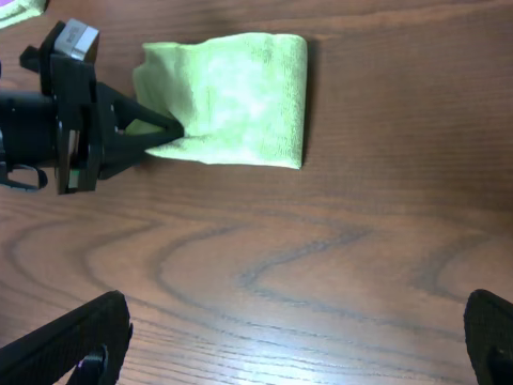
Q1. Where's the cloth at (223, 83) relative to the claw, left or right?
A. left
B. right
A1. A

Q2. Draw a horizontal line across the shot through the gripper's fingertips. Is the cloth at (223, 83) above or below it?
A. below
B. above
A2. B

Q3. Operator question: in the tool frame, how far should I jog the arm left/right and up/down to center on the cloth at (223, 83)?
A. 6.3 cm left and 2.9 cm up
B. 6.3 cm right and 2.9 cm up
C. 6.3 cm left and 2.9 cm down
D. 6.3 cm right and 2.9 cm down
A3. A

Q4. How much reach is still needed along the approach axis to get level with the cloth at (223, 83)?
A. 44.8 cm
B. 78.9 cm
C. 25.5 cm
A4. C

